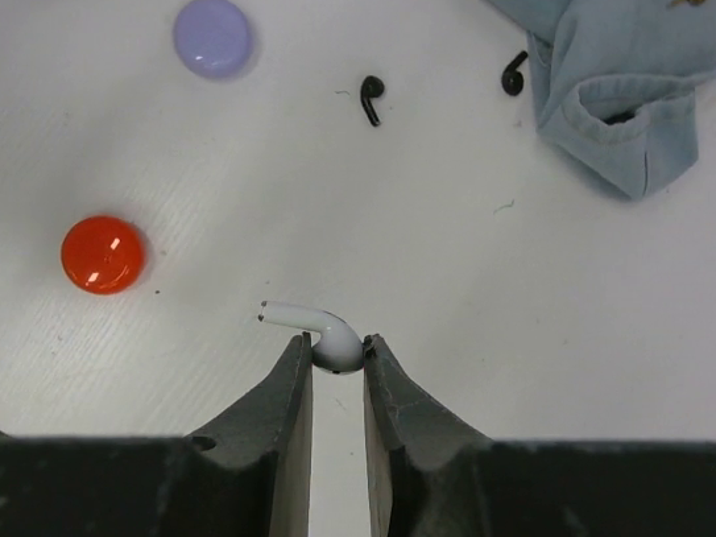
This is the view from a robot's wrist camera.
[INFO] closer to viewer the spot at pixel <671, 407> vs the spot at pixel <222, 45>: the spot at pixel <222, 45>
[INFO] distance from camera to the spot at pixel <394, 520>: 6.0cm
[INFO] real distance the spot at pixel <612, 421> to the spot at pixel <228, 158>: 32.6cm
